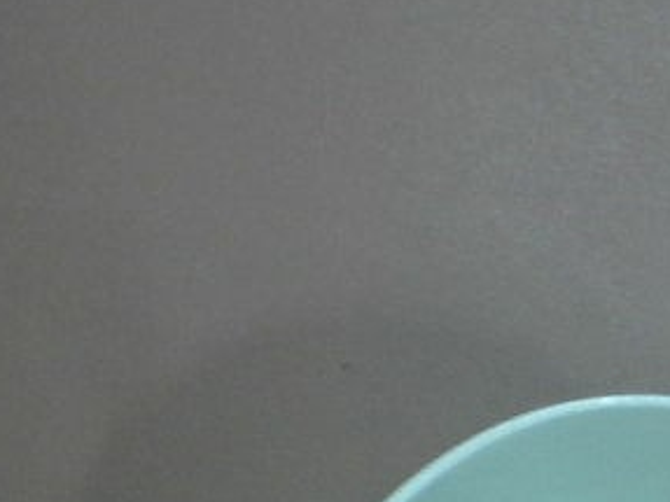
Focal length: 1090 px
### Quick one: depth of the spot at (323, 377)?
approx. 195 millimetres

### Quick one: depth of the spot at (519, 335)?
approx. 208 millimetres

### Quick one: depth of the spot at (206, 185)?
approx. 201 millimetres

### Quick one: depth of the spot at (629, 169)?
approx. 225 millimetres

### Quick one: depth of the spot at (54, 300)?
approx. 187 millimetres

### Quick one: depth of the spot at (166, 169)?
approx. 200 millimetres

